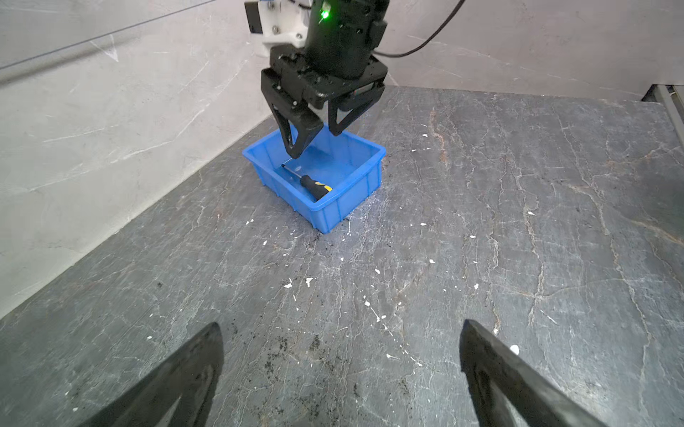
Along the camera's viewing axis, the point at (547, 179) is 33cm out.
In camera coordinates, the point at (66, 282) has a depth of 36cm.
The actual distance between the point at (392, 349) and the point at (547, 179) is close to 30cm.
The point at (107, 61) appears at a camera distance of 37cm.
